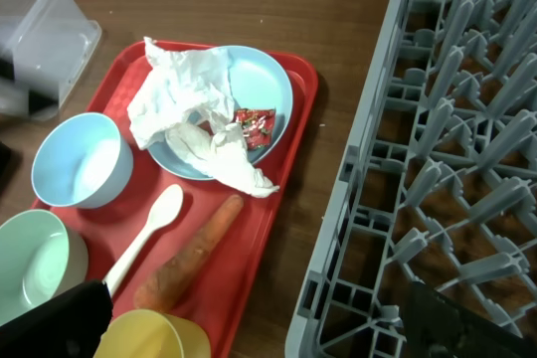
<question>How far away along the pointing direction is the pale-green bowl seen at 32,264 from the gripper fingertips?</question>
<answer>22.5 centimetres</answer>
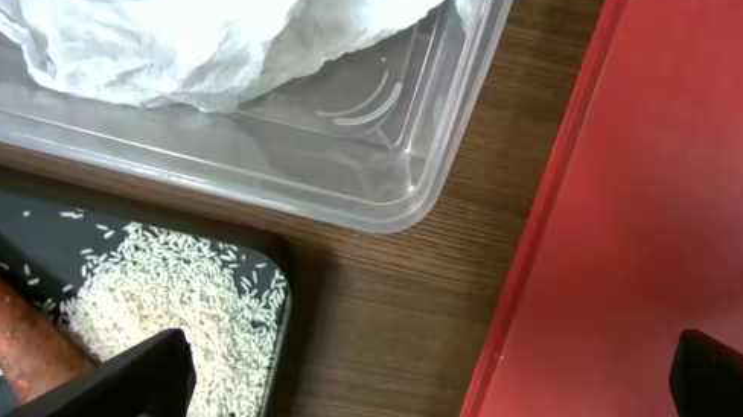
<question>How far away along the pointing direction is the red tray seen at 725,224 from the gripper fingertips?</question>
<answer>16.3 centimetres</answer>
